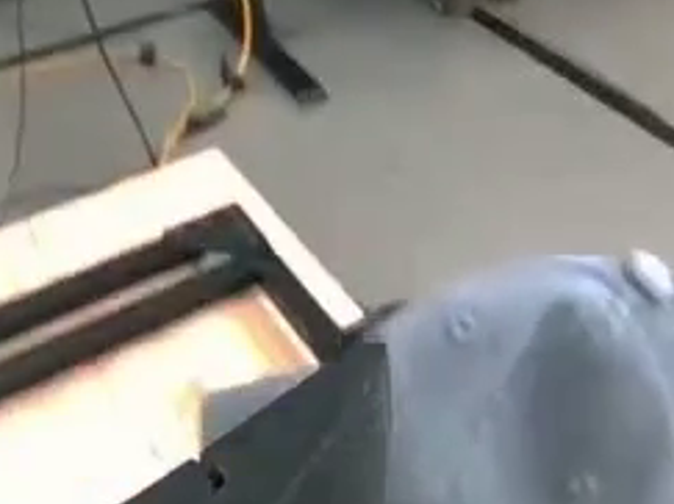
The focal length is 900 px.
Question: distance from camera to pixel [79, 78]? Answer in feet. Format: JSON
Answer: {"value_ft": 9.4}

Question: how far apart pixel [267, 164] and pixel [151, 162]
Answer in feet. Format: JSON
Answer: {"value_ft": 1.0}

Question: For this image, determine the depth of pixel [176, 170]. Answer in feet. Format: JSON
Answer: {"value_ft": 2.7}

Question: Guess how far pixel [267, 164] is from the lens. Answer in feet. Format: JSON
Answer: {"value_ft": 7.8}

